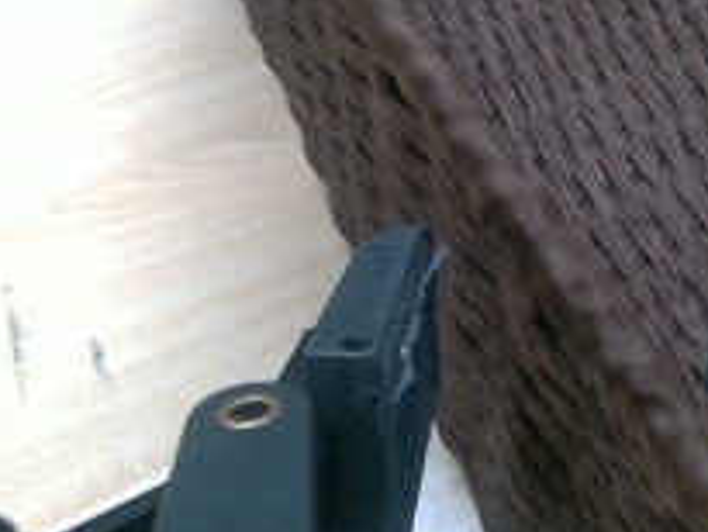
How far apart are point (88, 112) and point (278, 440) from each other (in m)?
0.26

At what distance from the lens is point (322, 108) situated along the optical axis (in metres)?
0.21

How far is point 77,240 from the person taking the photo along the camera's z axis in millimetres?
261

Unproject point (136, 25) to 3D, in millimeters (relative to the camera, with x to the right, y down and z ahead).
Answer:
(-86, -97, 322)

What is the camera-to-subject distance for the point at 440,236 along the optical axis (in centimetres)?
12.4

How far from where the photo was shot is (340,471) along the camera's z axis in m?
0.08

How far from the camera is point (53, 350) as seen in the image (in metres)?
0.24

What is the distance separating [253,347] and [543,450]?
0.447ft

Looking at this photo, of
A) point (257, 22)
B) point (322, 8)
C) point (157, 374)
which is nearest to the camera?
point (322, 8)

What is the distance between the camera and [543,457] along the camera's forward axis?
106 mm

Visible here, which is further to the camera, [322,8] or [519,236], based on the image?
[322,8]

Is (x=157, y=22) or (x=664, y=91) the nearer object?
(x=664, y=91)

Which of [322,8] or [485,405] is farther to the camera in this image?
[322,8]

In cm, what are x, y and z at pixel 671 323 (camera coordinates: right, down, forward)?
(9.0, 1.7, 20.2)

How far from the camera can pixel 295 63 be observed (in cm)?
22.8

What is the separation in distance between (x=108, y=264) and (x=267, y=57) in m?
0.09

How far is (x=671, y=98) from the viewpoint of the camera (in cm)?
24.7

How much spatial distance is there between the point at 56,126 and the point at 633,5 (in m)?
0.22

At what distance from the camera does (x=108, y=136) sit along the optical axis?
0.942ft

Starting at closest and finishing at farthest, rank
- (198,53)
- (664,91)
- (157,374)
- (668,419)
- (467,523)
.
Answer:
(668,419) < (467,523) < (157,374) < (664,91) < (198,53)

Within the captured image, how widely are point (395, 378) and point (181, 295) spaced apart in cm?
17.5

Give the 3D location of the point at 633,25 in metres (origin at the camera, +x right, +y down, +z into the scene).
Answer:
(0.106, -0.091, 0.268)

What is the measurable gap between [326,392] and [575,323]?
27 mm
